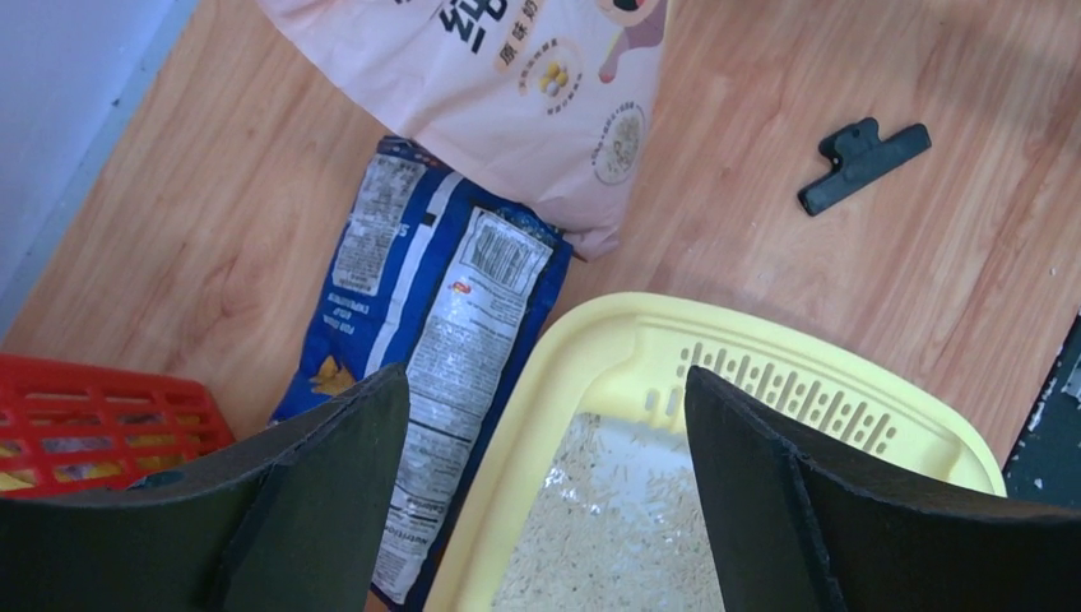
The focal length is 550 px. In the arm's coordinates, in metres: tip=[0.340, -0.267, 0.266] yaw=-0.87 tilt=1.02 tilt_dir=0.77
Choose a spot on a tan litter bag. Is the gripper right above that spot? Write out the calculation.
Tan litter bag: at (511, 82)
Going straight down, the gripper lands at: (576, 378)
Offset right in the picture ≈ -0.028 m
Offset up in the picture ≈ 0.139 m
Picture right, in the arm's axes = (cos(yaw), sin(yaw)) = (cos(-0.87), sin(-0.87)) = (0.645, -0.764)
Picture up, in the arm's axes = (-sin(yaw), cos(yaw)) = (0.764, 0.645)
Move = offset right * picture right + offset up * picture up = -0.028 * (0.645, -0.764) + 0.139 * (0.764, 0.645) = (0.088, 0.111) m
Goal = tip + move = (0.340, -0.267) + (0.088, 0.111) = (0.428, -0.156) m
Distance to move = sqrt(0.088^2 + 0.111^2) = 0.142 m
Lined up (within 0.02 m)? 0.142 >= 0.02, so no
